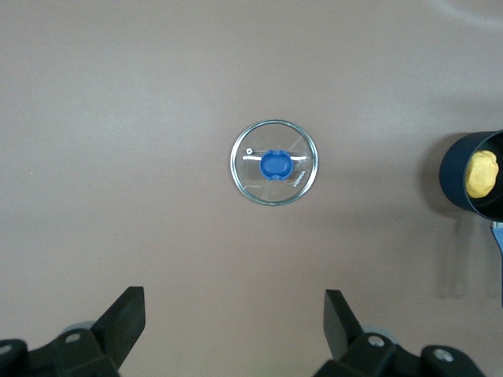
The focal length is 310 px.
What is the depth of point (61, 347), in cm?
10.1
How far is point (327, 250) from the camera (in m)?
0.641
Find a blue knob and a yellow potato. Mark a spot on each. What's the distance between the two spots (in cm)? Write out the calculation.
Blue knob: at (277, 164), depth ≈ 55.8 cm
Yellow potato: at (482, 169), depth ≈ 57.1 cm
Gap in the image plane ≈ 39.1 cm
Depth gap = 57.1 - 55.8 = 1.3 cm
Total distance = sqrt(gap in the image plane^2 + depth gap^2) = sqrt(39.1^2 + 1.3^2) = 39.1 cm
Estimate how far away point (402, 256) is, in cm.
64.4
